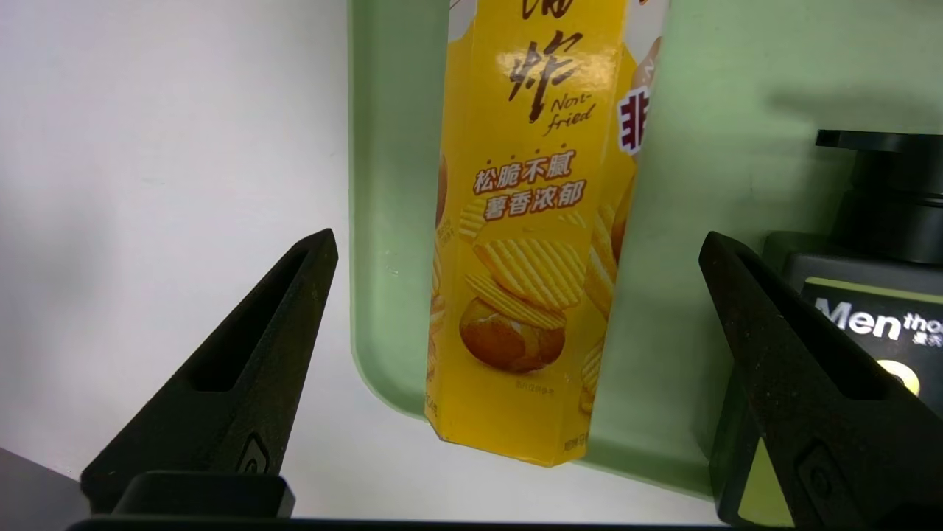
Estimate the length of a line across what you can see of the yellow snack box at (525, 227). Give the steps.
Physical size ≈ 5.7 cm
Endpoints: (436, 221), (623, 234)
Apparent size = √((623 - 436)² + (234 - 221)²) = 187 px
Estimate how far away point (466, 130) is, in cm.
13.7
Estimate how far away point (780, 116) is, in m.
0.160
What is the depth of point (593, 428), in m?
0.214
